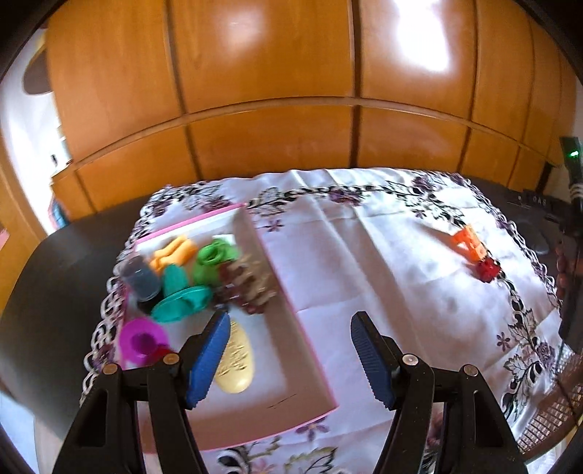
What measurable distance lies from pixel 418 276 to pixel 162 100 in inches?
23.16

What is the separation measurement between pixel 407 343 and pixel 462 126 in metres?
0.65

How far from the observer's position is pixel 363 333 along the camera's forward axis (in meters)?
0.10

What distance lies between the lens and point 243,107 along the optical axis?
400 mm

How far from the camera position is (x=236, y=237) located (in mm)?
320

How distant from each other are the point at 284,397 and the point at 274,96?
0.51 metres

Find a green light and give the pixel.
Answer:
(573, 153)

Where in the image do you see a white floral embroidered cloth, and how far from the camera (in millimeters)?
(364, 263), 283 millimeters

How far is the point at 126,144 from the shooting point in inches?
15.52

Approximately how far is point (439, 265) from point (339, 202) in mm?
201

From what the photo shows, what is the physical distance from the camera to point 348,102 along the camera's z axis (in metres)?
0.41

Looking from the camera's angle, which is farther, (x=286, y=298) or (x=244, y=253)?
(x=244, y=253)

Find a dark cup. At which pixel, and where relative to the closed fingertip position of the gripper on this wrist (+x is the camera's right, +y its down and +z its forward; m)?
(140, 279), offset (-0.167, -0.007, 0.080)

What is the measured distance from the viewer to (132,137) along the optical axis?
38.9 centimetres

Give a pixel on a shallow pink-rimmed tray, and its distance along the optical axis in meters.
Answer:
(292,328), 0.220 meters

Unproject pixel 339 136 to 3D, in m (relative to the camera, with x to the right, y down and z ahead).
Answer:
(0.116, -0.279, 0.469)

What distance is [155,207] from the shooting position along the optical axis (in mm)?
413

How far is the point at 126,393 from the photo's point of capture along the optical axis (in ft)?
0.18

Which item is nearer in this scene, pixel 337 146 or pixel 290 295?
pixel 290 295

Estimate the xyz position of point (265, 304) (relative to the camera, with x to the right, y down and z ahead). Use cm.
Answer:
(-2.5, 5.0, 22.1)
